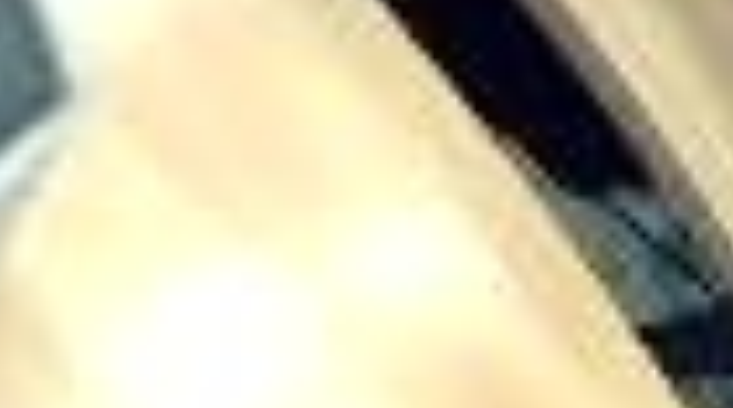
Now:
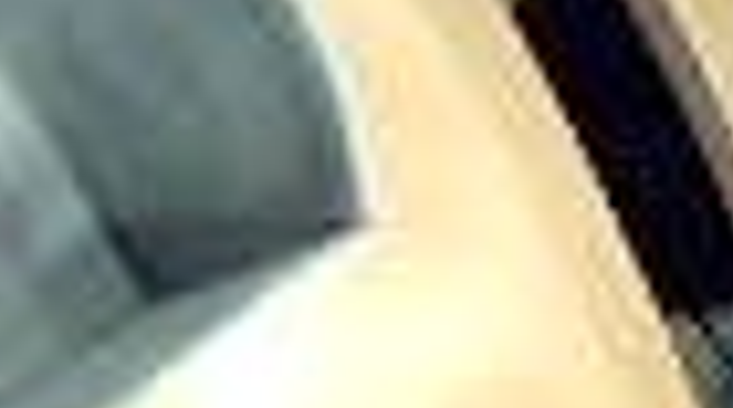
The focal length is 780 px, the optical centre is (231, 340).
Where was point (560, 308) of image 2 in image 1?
[424, 200]
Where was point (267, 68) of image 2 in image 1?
[6, 17]
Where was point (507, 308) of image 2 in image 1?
[369, 209]
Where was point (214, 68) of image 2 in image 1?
out of view
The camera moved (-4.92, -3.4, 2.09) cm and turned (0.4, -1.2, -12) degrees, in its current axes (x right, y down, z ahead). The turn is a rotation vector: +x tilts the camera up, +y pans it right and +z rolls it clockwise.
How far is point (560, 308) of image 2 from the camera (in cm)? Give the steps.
Match in image 1: (424, 200)
Lens distortion: too large to triangulate
Depth: about 41.9 cm
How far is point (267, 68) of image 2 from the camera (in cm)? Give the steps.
Match in image 1: (6, 17)
Lens distortion: too large to triangulate
Depth: about 19.4 cm
